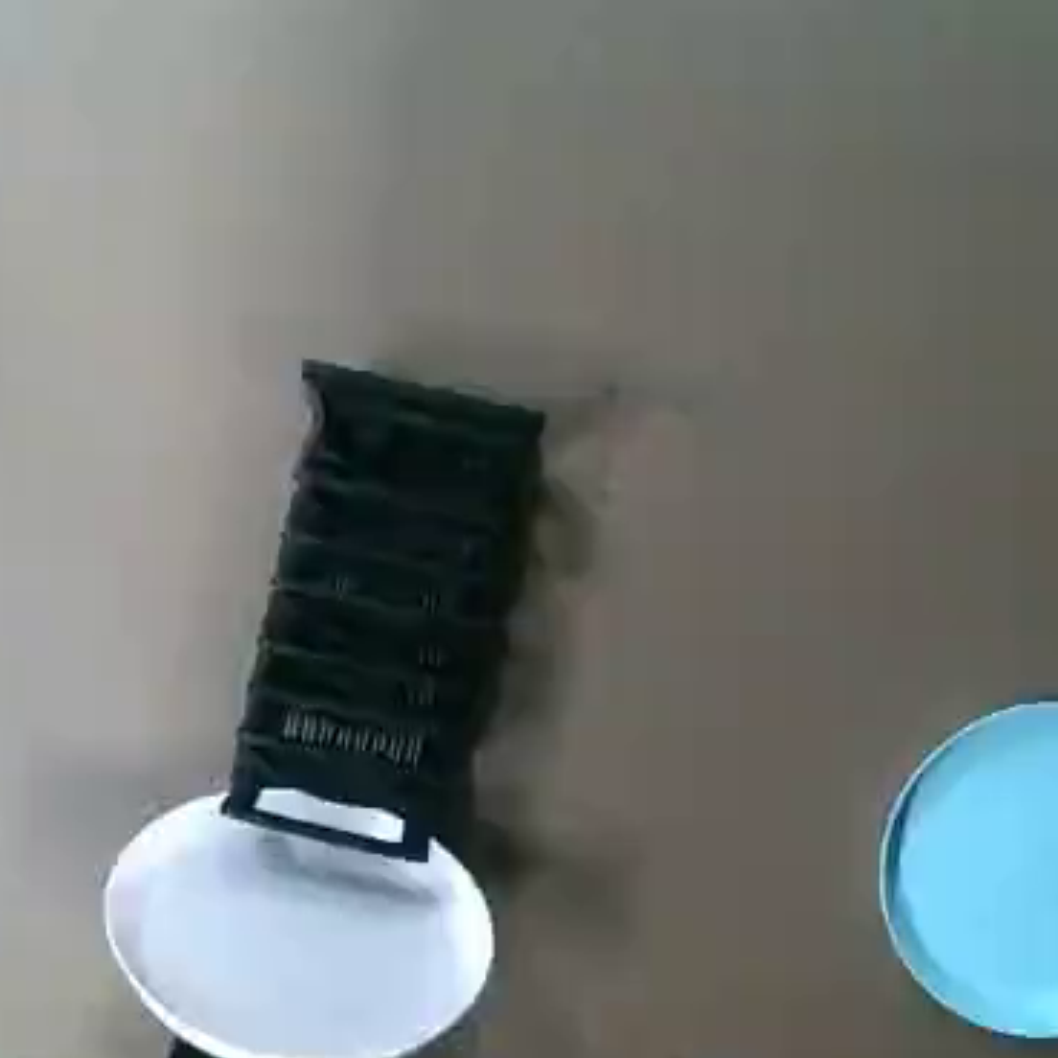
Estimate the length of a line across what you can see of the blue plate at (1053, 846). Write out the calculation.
Actual span ≈ 18.5 cm
Edge pixels: (1049, 702), (1049, 1036)
Span in the image = 1036 - 702 = 334 px
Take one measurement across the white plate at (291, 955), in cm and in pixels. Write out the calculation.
Actual span ≈ 17.7 cm
Edge pixels: (104, 905), (481, 986)
Span in the image = sqrt((481 - 104)^2 + (986 - 905)^2) = 386 px
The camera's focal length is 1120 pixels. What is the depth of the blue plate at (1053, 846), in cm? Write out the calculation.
Depth = focal length * actual span / span in the image = 1120 * 18.5 / 334 = 62.0 cm
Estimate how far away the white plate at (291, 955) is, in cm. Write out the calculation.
Depth = focal length * actual span / span in the image = 1120 * 17.7 / 386 = 51.4 cm
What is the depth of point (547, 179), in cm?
59.4
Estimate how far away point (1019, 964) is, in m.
0.62
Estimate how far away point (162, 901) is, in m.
0.54
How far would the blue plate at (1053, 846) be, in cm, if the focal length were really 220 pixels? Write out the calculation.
Depth = focal length * actual span / span in the image = 220 * 18.5 / 334 = 12.2 cm
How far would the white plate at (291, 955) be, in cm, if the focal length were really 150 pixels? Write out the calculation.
Depth = focal length * actual span / span in the image = 150 * 17.7 / 386 = 6.9 cm
